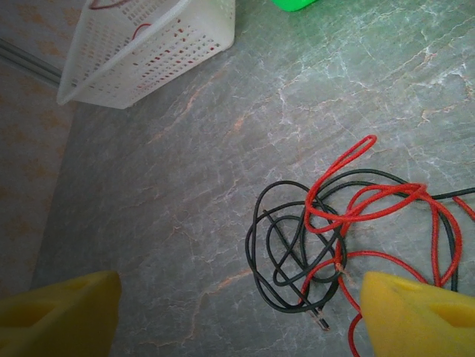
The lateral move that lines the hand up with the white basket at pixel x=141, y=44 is 12.0 cm left.
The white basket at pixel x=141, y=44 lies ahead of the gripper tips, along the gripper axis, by 31.3 cm.
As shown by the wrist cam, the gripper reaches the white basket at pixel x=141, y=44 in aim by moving up.
